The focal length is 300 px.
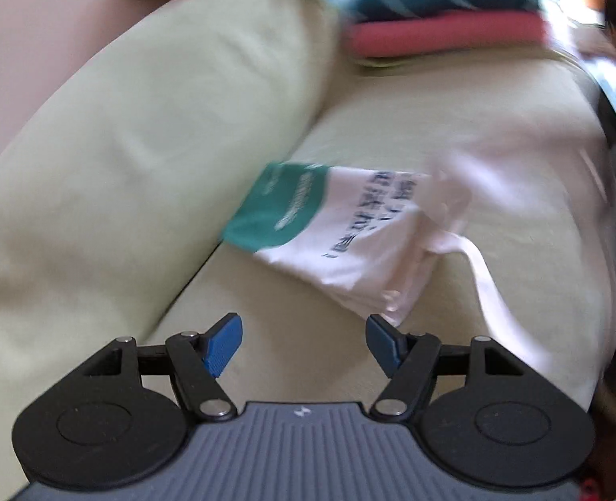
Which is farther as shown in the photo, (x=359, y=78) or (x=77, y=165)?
(x=359, y=78)

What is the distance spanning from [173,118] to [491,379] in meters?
0.53

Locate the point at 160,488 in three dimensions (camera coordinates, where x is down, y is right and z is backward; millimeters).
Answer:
(41, -26, -35)

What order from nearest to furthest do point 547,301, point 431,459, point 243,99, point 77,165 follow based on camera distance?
point 431,459 < point 547,301 < point 77,165 < point 243,99

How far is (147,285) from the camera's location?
461 millimetres

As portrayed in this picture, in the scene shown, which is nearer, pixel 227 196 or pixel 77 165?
pixel 77 165

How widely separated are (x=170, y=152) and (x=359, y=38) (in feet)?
1.61

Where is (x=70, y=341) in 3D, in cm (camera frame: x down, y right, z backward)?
(15.1, -39.6, -36.7)

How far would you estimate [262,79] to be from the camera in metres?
0.51

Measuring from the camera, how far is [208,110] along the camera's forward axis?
466mm

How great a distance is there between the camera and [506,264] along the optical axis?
22.5cm

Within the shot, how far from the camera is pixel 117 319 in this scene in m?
0.43

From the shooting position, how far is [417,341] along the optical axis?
9.7cm

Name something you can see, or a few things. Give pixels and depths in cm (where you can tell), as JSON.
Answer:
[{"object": "back cushion", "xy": [124, 169], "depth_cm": 39.8}, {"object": "shopping bag", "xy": [343, 237]}, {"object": "teal patterned cloth", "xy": [423, 1]}, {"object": "pink wall", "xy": [36, 41]}, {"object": "green band", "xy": [280, 205]}, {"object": "pink ribbed cloth", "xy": [443, 33], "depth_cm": 45.6}]

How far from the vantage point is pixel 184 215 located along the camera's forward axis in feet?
1.57

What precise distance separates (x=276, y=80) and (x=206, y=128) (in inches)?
7.00

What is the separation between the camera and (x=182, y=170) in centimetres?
46.2

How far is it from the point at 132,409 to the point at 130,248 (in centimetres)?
45.1
